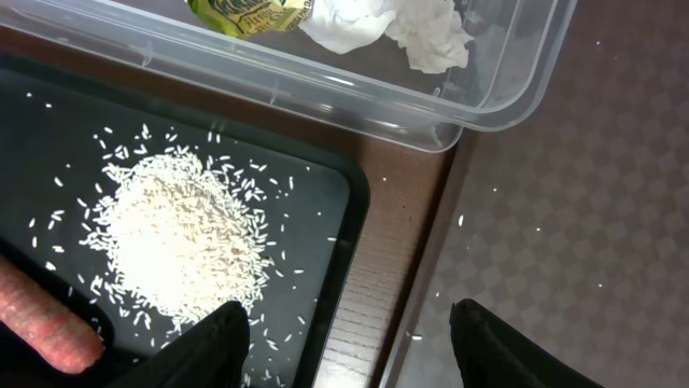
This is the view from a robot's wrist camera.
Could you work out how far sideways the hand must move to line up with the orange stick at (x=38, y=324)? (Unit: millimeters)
Left: 185 millimeters

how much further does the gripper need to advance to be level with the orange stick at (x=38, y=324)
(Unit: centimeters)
8.1 centimeters

